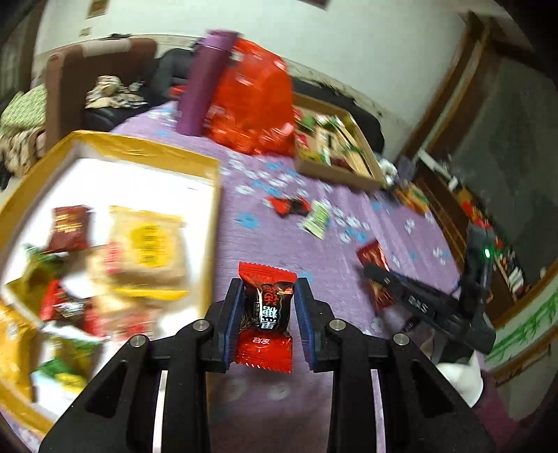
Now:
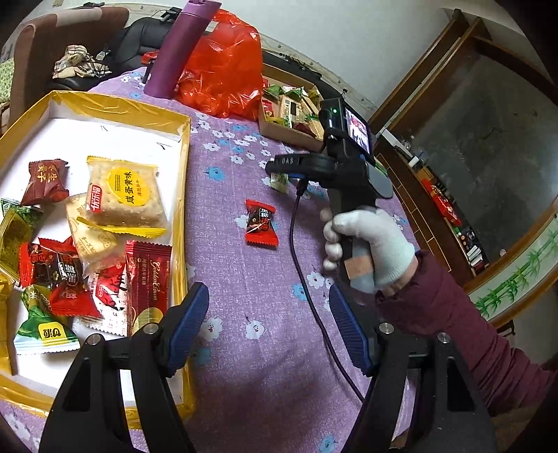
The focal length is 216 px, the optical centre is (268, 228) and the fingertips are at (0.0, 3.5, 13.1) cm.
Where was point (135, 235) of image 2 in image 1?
[154, 298]
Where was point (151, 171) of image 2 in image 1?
[174, 224]
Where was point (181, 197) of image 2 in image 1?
[208, 254]
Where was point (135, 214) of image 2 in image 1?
[154, 276]
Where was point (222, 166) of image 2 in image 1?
[255, 211]
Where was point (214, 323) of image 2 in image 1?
[238, 384]
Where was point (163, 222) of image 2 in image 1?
[184, 283]
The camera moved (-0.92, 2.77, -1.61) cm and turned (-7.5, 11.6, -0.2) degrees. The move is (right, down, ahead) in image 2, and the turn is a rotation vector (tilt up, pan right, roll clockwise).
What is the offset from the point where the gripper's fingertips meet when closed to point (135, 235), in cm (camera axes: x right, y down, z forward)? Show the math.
In image 1: (154, 298)
Lens distortion: too large to triangulate
Depth by eye ≈ 13.7 cm
Right of the camera ≈ -9.8 cm
Down from the camera ≈ 0.4 cm
From the fingertips = (right, down, depth) − fingertips = (-9.8, 0.4, 13.7) − (0.0, 3.5, 13.1) = (-9.8, -3.1, 0.6) cm
If I closed now, would that point be between the fingertips? no
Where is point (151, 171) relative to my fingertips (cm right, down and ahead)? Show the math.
In image 1: (174, 224)
Lens distortion: too large to triangulate
Depth by eye ≈ 18.8 cm
Right of the camera ≈ -11.8 cm
Down from the camera ≈ -5.8 cm
From the fingertips = (right, down, depth) − fingertips = (-11.8, -5.8, 18.8) − (0.0, 3.5, 13.1) = (-11.8, -9.3, 5.7) cm
If I closed now, would that point be between the fingertips? no
